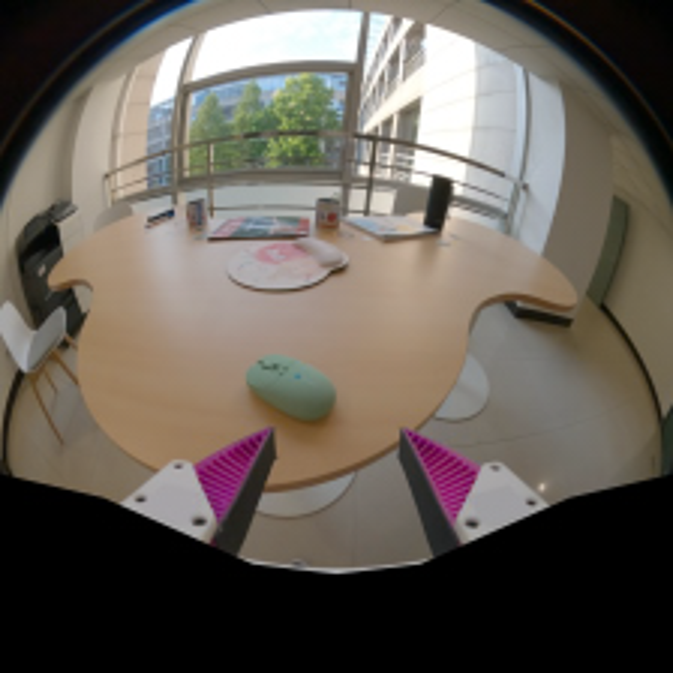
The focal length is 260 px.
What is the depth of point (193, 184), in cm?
179.6
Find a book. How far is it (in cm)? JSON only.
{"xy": [238, 226], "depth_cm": 69.3}
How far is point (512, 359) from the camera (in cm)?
149.8
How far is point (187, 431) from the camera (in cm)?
22.5
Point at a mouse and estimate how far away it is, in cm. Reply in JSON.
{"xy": [295, 389], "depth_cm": 24.7}
